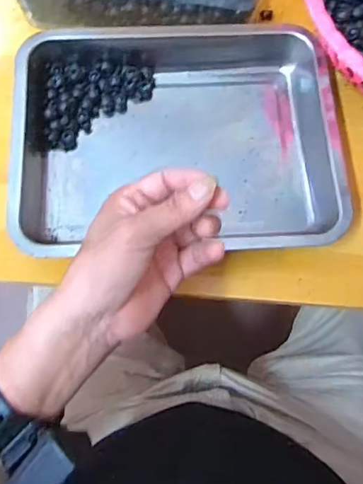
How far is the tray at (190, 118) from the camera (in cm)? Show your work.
Endpoints: (9, 153), (344, 141)
Real size ≈ 33.7 cm
Apparent size = sqrt((344 - 9)^2 + (153 - 141)^2) = 335 px
Focal length ≈ 510 px
Depth = focal length * real size / apparent size = 510 * 33.7 / 335 = 51.3 cm
